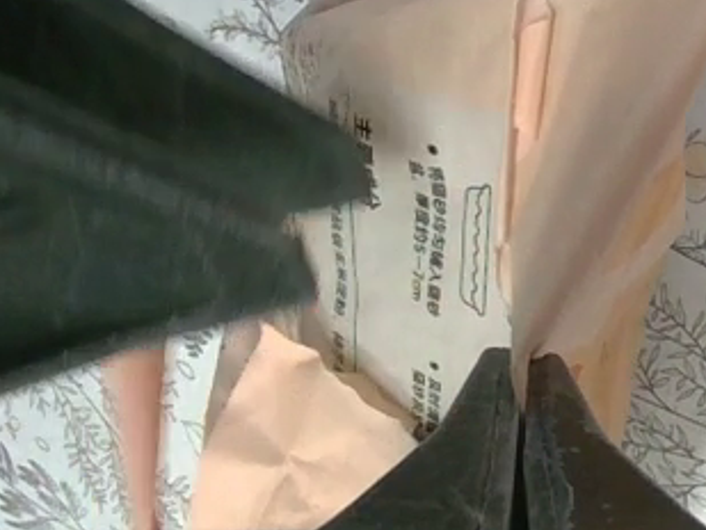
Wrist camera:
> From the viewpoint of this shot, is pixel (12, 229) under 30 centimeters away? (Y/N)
Y
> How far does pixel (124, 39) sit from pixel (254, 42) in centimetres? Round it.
17
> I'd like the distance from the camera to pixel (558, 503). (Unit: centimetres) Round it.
9
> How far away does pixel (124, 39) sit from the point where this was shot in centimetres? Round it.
16
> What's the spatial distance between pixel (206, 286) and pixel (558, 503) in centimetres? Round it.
7
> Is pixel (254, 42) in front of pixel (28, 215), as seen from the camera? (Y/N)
N
